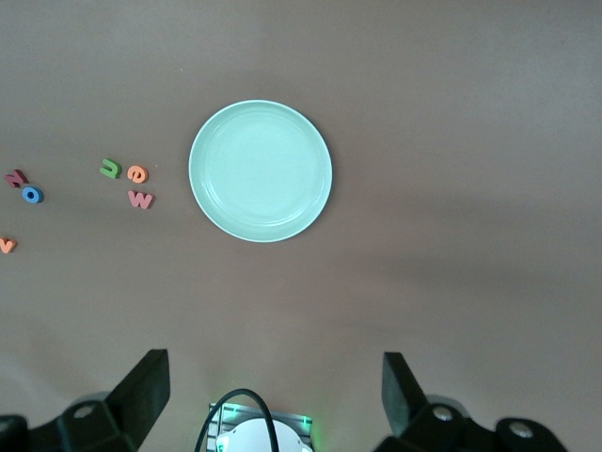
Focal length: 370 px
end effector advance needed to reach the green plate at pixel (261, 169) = 37cm
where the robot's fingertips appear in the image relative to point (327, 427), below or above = above
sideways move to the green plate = left 5cm
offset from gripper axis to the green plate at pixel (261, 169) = left 5cm, then up 10cm
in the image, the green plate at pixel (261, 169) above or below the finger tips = above
